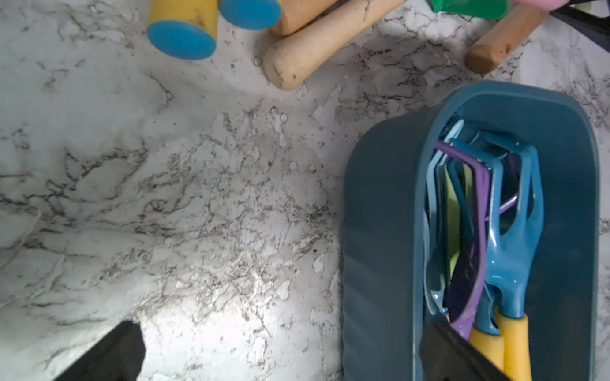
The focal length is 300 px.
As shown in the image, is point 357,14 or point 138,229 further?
point 357,14

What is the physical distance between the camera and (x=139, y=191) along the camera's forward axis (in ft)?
0.407

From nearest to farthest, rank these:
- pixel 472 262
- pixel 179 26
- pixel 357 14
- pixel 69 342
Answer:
pixel 179 26 < pixel 69 342 < pixel 357 14 < pixel 472 262

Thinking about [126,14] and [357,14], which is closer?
[126,14]

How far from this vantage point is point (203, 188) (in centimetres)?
13.9

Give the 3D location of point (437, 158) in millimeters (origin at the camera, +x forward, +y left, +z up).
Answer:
(180, -76, 18)

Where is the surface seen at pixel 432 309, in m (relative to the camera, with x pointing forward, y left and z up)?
(0.191, -0.075, -0.066)

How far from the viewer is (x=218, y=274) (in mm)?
147

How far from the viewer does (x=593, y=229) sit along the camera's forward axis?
0.659 feet

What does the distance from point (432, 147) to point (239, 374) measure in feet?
0.460

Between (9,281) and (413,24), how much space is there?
0.250m

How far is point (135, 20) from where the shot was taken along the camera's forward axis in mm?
116

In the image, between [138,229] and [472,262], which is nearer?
[138,229]

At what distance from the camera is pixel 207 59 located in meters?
0.133

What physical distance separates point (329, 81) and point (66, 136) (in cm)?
13.2

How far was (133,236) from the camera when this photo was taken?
12.5cm

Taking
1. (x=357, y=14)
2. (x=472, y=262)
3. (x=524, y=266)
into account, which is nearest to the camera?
(x=357, y=14)

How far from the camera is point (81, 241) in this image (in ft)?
0.377

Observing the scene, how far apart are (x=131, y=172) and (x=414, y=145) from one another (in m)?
0.120

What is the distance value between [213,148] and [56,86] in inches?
2.61

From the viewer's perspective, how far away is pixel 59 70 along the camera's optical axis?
0.342 ft

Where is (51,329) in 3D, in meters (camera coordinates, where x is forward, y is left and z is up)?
(0.113, 0.102, -0.052)

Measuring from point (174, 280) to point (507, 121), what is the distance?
20.7 centimetres
